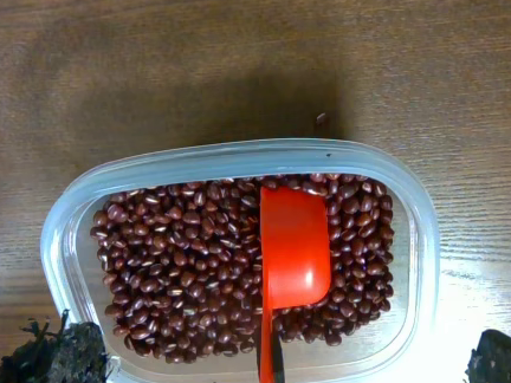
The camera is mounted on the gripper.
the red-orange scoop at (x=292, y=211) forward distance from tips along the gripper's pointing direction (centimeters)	7.5
